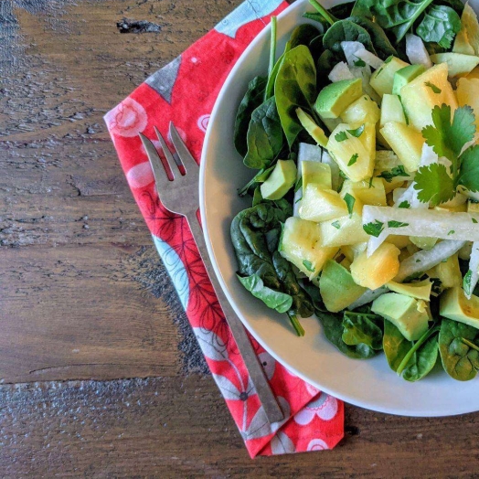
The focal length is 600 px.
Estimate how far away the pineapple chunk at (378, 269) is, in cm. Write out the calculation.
Edge pixels: (350, 266), (399, 266)
Real span ≈ 2.3 cm
Apparent span = 399 - 350 = 49 px
Distance = focal length · real span / apparent span = 600 · 2.3 / 49 = 28.2 cm
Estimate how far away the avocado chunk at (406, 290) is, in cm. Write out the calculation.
Edge pixels: (385, 284), (430, 292)
Real span ≈ 2.2 cm
Apparent span = √((430 - 385)² + (292 - 284)²) = 46 px
Distance = focal length · real span / apparent span = 600 · 2.2 / 46 = 28.7 cm
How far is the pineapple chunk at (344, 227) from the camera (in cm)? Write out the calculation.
Edge pixels: (321, 239), (362, 226)
Real span ≈ 2.1 cm
Apparent span = √((362 - 321)² + (239 - 226)²) = 43 px
Distance = focal length · real span / apparent span = 600 · 2.1 / 43 = 29.3 cm
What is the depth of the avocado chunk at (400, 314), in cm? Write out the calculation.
Edge pixels: (381, 294), (426, 331)
Real span ≈ 2.8 cm
Apparent span = √((426 - 381)² + (331 - 294)²) = 58 px
Distance = focal length · real span / apparent span = 600 · 2.8 / 58 = 29.0 cm
